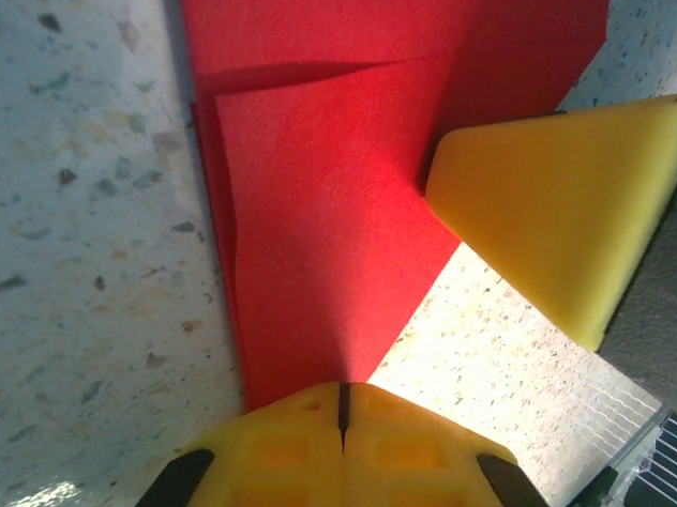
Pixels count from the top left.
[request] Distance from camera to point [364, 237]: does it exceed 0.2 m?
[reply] no
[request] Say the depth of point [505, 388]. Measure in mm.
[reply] 156 mm
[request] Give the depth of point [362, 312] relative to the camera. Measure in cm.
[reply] 8.6 cm
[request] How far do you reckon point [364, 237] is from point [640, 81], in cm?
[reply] 10.6 cm
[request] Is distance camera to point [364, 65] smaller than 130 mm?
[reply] yes
